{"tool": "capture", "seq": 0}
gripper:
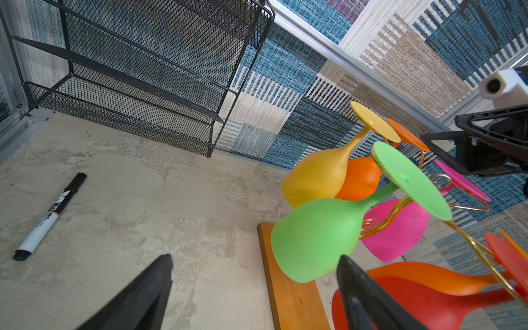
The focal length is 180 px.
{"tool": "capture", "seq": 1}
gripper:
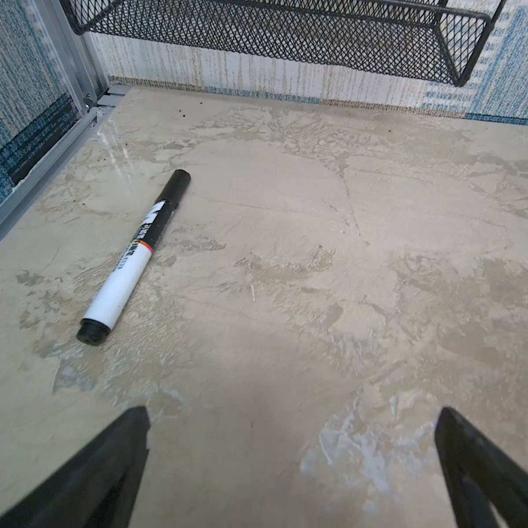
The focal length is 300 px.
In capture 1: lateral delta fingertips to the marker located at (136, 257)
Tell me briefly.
For the marker located at (136, 257): 9.8 cm to the left.
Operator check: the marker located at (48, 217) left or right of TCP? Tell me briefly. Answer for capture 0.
Confirmed: left.
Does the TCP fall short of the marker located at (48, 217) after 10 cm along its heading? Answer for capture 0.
yes
